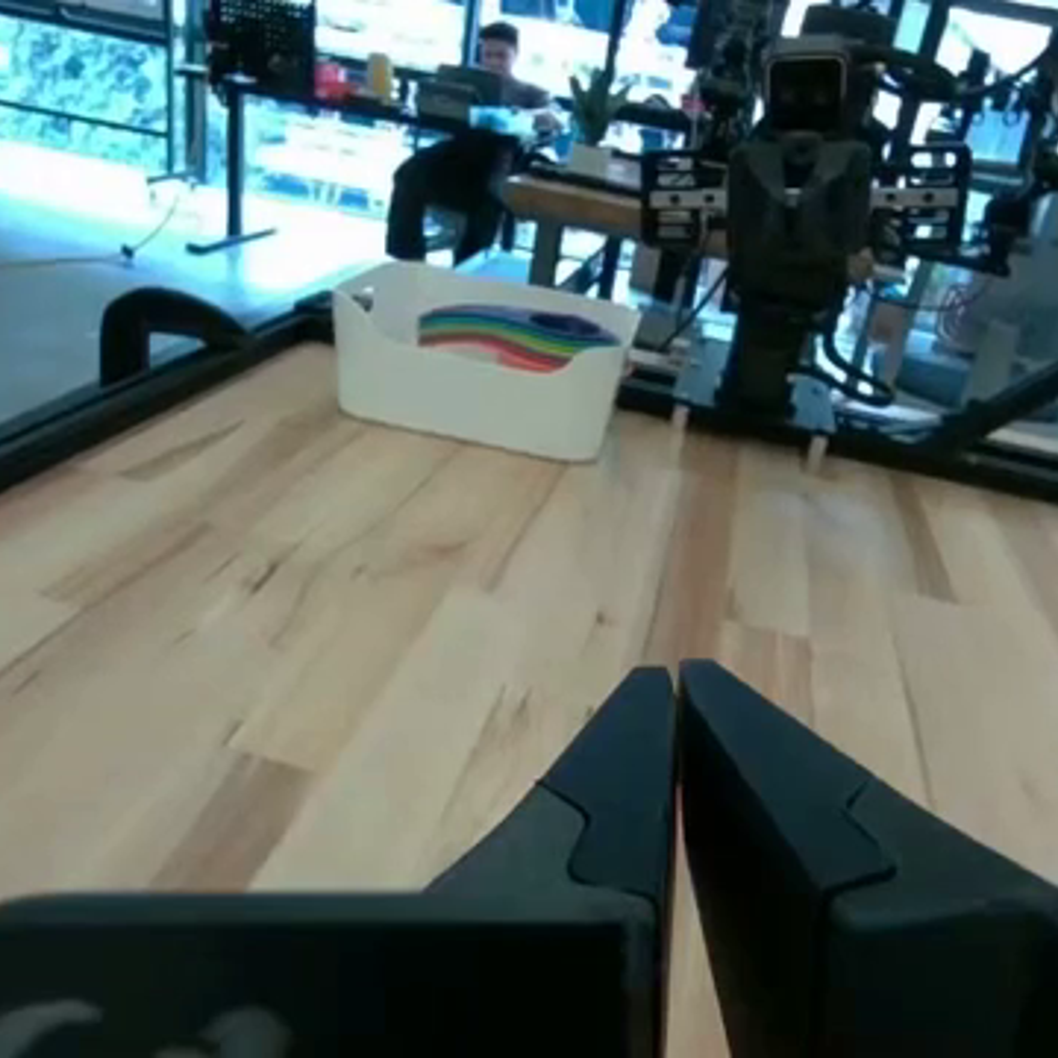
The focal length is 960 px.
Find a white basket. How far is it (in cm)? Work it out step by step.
Pixel: (433, 392)
Edges: (337, 329), (616, 387)
Span in pixels = sqrt((616 - 337)**2 + (387 - 329)**2) = 285 px
Physical span ~ 18.5 cm
Distance from the camera = focal length * physical span / span in pixels = 960 * 18.5 / 285 = 62.3 cm
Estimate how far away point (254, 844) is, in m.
0.296
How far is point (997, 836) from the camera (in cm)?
36.5
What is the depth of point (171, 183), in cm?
451.9
